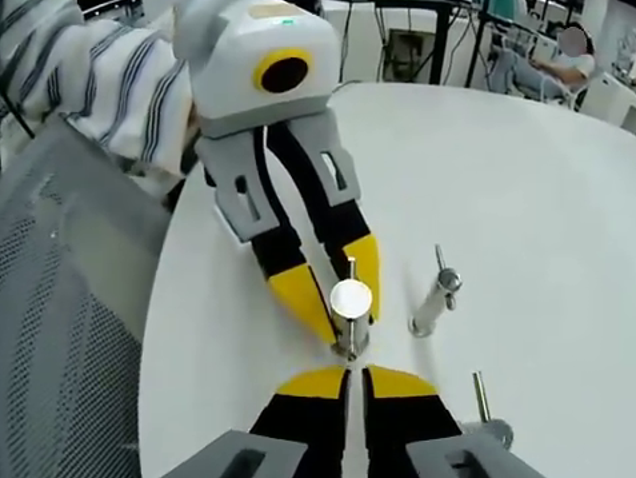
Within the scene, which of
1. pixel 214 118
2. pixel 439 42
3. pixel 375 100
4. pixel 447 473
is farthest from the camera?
pixel 439 42

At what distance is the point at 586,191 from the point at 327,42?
38.3cm

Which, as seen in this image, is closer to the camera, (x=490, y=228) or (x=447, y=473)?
(x=447, y=473)

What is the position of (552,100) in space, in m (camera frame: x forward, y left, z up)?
(1.211, -1.522, 0.943)

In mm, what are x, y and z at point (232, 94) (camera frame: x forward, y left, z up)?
(111, 40, 64)

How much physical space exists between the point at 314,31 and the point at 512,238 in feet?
0.753

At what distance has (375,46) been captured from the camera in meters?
1.503

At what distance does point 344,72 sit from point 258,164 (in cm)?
191.3

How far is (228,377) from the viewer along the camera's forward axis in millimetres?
162

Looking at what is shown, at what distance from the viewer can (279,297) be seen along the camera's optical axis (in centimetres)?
13.4

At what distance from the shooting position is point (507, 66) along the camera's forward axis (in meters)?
1.306

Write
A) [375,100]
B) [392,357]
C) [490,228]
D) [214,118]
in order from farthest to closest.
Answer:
[375,100], [490,228], [392,357], [214,118]

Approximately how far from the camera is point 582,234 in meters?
0.205

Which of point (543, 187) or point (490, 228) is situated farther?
point (543, 187)

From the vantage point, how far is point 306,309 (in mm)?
136

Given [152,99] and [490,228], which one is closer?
[152,99]

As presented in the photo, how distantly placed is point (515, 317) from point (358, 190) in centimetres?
15.1

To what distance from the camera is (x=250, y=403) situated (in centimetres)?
15.1

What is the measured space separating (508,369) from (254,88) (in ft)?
0.737

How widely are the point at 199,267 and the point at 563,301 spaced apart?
0.308 meters

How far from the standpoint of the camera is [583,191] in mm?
245

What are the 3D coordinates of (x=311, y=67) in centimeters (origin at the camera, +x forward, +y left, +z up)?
(11.1, 0.5, 7.7)

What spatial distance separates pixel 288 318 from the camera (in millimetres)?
186
